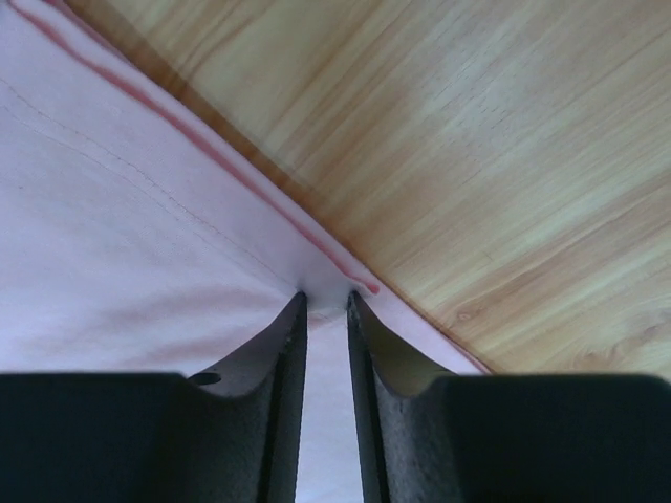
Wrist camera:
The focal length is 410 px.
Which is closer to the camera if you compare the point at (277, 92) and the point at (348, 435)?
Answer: The point at (277, 92).
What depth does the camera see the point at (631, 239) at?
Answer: 132 millimeters.
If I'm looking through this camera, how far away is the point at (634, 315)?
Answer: 148 millimeters.
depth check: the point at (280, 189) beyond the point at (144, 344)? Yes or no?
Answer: No.
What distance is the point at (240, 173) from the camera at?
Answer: 125 millimeters.
